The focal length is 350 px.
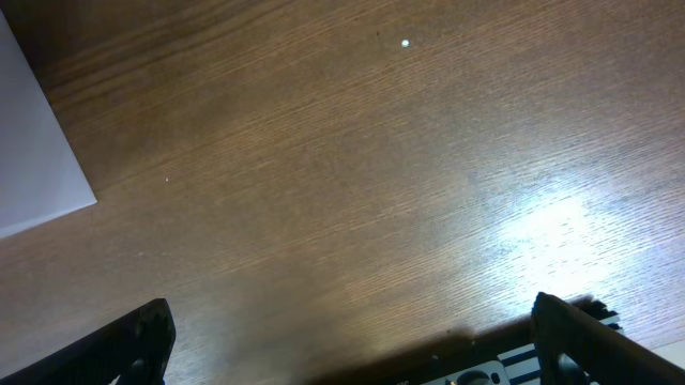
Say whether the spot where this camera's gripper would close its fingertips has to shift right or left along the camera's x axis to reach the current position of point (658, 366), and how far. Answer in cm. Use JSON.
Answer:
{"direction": "right", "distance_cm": 5.4}

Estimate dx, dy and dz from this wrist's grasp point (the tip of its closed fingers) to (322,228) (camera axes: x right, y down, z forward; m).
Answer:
(-0.014, -0.004, 0.197)

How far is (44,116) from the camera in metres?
0.271

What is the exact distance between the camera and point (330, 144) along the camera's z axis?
279 mm

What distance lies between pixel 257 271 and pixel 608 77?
32.0 cm

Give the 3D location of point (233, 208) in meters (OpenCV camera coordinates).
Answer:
(-0.089, 0.014, 0.292)

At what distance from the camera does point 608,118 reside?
10.56 inches

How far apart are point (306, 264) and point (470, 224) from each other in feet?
0.464

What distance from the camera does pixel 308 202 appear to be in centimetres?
28.8

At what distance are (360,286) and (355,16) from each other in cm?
21.8

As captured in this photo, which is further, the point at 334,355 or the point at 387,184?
the point at 334,355

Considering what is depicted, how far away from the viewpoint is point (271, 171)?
11.21 inches

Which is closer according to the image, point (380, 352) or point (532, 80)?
point (532, 80)

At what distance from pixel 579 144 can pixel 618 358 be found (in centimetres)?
26.0

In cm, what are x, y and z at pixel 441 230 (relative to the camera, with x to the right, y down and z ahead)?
(8.5, 3.2, 28.9)

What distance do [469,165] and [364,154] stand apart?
8.5 cm

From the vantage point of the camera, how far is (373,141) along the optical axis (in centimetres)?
27.8

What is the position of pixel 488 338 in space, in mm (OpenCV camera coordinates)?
(132, 130, 305)

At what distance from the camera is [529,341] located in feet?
0.284

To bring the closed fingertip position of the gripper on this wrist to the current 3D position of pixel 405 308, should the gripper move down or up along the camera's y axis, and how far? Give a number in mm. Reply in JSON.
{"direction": "down", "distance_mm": 67}

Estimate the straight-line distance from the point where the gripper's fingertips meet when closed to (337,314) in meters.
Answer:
0.224

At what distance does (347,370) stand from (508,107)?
0.869ft

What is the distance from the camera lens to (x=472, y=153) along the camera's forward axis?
0.277m

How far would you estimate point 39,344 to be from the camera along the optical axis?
0.322 m

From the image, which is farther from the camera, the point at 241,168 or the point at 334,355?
the point at 334,355
